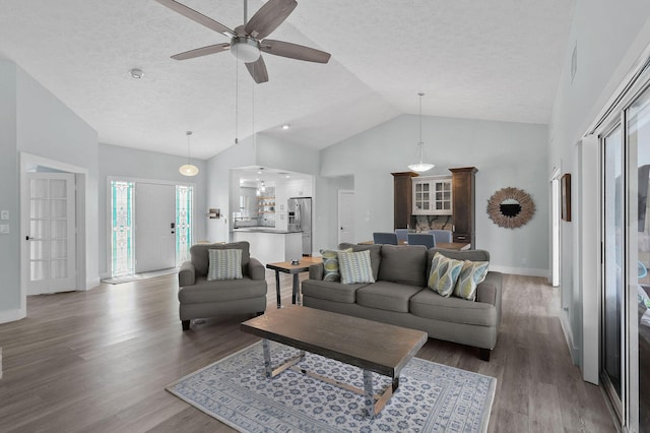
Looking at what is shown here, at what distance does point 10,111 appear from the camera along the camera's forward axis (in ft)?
13.0

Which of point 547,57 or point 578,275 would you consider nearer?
point 578,275

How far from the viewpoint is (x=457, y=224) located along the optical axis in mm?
6699

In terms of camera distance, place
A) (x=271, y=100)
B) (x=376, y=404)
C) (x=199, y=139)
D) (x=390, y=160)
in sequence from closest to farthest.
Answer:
(x=376, y=404)
(x=271, y=100)
(x=199, y=139)
(x=390, y=160)

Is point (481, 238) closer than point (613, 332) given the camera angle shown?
No

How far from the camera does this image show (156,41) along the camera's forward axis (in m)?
3.69

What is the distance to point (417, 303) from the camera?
3211 mm

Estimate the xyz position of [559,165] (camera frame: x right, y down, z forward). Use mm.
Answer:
(3002, -658, 4270)

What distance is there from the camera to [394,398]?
2311 mm

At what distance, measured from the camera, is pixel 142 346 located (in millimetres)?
3199

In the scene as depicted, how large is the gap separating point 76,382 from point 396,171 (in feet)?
22.6

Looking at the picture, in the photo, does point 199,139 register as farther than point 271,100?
Yes

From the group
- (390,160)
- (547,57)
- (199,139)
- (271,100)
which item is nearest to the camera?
(547,57)

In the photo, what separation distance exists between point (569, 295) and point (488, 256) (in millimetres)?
897

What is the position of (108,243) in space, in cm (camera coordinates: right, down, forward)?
(-415, 52, 638)

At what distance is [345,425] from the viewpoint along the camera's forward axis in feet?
6.63

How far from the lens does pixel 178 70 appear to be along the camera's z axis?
4285 mm

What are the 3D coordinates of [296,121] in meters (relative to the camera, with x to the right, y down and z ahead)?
(-0.58, -1.90, 6.66)

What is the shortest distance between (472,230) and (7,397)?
688 cm

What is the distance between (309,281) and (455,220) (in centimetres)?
402

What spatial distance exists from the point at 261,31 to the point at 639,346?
2973 millimetres

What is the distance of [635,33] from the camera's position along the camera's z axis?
4.42ft

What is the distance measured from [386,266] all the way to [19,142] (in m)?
4.71
